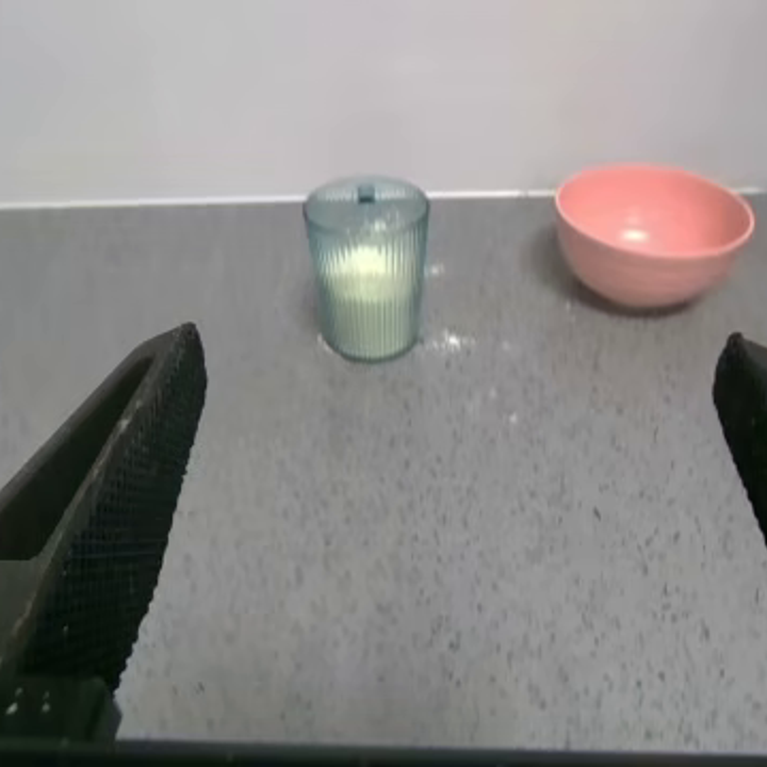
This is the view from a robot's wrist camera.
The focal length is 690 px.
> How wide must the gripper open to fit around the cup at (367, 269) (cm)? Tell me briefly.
Approximately 7.5 centimetres.
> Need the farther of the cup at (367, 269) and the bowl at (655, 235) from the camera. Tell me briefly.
The farther one is the bowl.
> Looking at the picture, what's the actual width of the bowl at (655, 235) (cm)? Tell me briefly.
Probably around 13.7 centimetres.
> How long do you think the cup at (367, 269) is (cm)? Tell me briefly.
I'd guess 13.3 centimetres.
